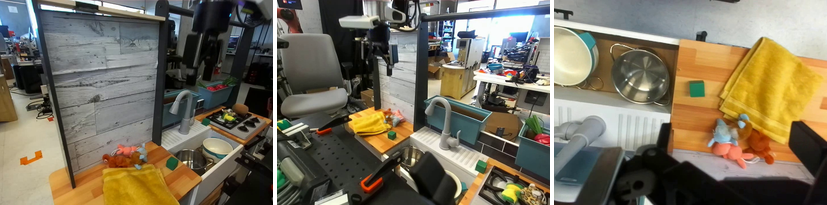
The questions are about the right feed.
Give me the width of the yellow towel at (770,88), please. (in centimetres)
Looks like 17.3 cm.

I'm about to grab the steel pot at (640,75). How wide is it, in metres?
My estimate is 0.127 m.

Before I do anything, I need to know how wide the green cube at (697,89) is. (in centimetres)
About 3.3 cm across.

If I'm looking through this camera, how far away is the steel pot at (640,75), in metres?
Depth: 0.513 m.

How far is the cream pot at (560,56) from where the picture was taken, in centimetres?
Roughly 51.5 cm.

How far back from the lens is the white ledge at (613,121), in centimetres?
48.0 cm, roughly.

